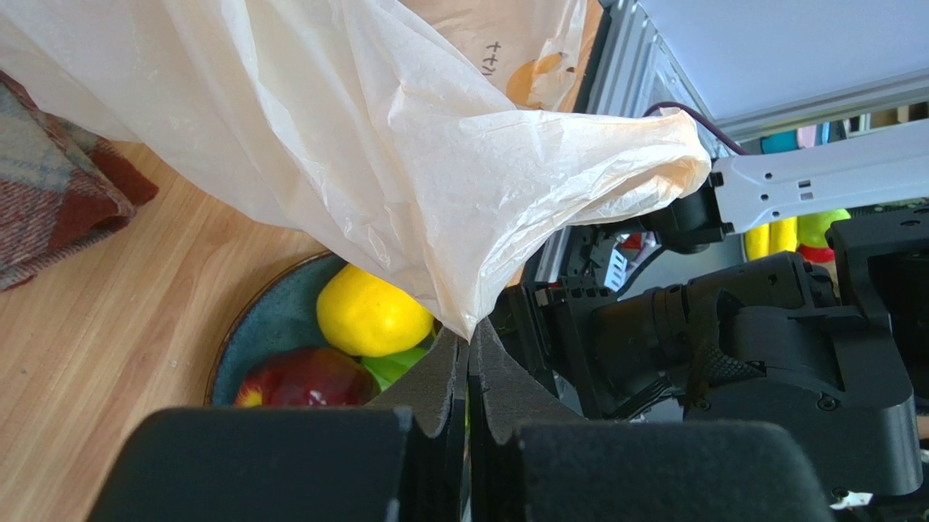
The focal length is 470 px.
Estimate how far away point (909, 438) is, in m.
0.141
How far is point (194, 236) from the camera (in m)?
0.286
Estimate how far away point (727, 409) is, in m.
0.160
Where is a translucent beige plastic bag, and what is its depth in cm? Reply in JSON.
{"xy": [317, 109], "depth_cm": 12.3}
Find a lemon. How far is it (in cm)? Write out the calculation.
Position in the image: (375, 323)
Endpoints: (319, 294), (418, 343)
Apparent span = sqrt((418 - 319)^2 + (343 - 294)^2) = 110 px
Physical span ≈ 7.0 cm
Depth = focal length * physical span / apparent span = 470 * 7.0 / 110 = 29.9 cm
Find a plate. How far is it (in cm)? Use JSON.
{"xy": [276, 327], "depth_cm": 29.8}
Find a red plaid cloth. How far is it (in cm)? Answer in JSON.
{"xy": [72, 187], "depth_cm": 21.4}
